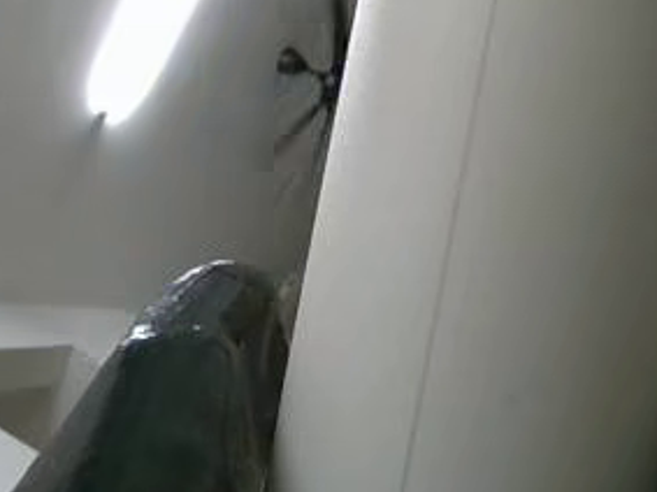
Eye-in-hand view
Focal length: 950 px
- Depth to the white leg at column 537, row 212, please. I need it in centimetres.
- About 6.7 cm.
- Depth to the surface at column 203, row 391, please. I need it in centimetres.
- About 7.0 cm.
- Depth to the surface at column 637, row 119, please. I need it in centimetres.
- About 6.8 cm.
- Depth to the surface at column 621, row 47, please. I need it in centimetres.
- About 6.8 cm.
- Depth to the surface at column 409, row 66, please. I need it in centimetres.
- About 7.1 cm.
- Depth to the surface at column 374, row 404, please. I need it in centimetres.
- About 6.8 cm.
